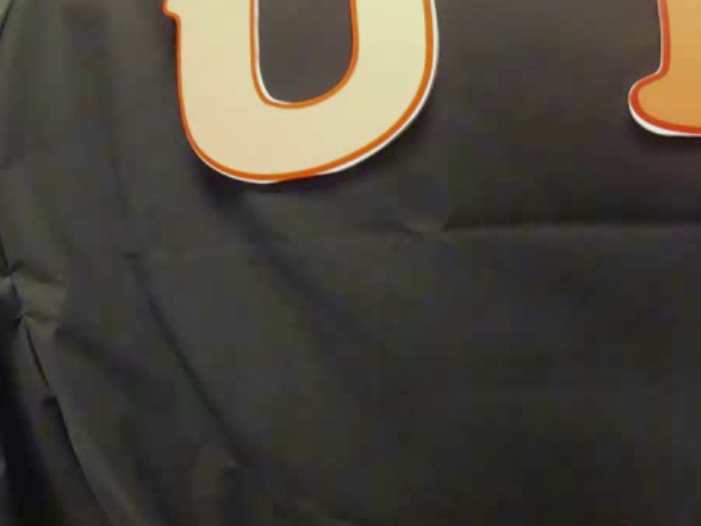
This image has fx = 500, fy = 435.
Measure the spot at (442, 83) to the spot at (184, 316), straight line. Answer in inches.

15.3in

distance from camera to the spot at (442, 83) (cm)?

39.3cm

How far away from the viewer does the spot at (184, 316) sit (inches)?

21.9in

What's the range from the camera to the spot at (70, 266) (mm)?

567mm

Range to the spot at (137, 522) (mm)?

595mm

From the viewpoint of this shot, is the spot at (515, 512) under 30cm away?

no

